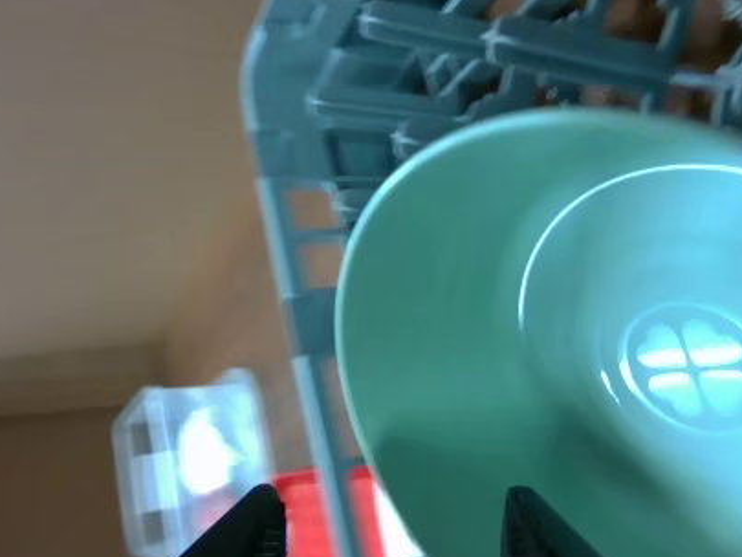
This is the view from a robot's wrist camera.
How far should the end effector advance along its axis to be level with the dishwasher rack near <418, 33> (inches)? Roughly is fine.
7

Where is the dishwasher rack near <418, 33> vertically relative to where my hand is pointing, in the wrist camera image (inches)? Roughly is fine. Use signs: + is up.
+3

